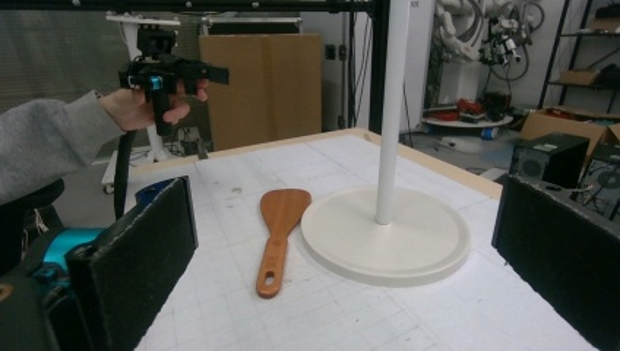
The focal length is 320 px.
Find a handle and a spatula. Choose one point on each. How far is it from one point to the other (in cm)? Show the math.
Handle: pixel (272, 266), depth: about 33.9 cm
Spatula: pixel (285, 202), depth: about 46.8 cm
Gap across the image: about 5.8 cm
Depth gap = 46.8 - 33.9 = 12.9 cm
Distance = sqrt(gap across the image^2 + depth gap^2) = sqrt(5.8^2 + 12.9^2) = 14.1 cm
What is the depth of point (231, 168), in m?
0.625
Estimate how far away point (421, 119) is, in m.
2.859
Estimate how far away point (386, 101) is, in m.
0.343
